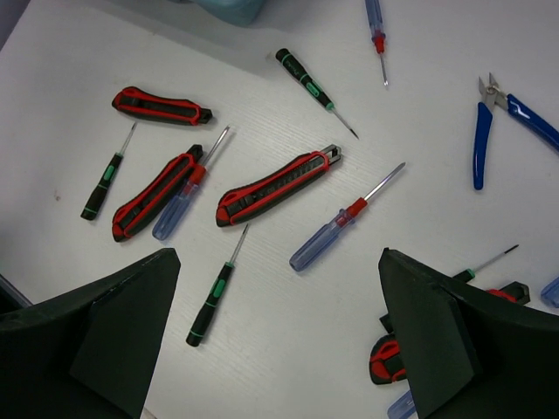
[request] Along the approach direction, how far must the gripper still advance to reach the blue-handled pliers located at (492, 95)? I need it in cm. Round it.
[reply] about 23 centimeters
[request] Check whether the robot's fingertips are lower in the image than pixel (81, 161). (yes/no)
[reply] yes
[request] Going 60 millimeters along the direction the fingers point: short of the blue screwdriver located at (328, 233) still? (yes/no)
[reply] yes
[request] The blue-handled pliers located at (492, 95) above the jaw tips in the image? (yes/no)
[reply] yes
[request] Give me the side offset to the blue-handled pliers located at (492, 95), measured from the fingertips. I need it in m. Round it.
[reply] right 0.22 meters
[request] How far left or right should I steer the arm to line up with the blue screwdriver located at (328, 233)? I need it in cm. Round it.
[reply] right 5 centimeters
